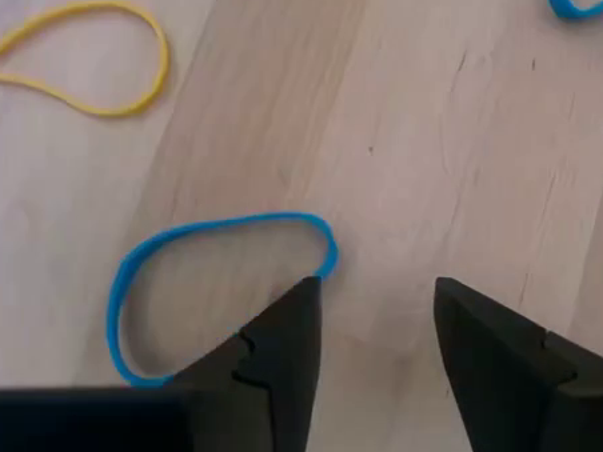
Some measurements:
Depth to point x=104, y=316, please. I need it in inches. No need to be exact. Spell it out.

five inches

What is the distance between the camera and point x=434, y=236 (inches)? No need to be exact. Spell it out.

five inches

How much distance separates the camera from point x=143, y=236 (inches)? No need to be exact. Spell it out.

five inches

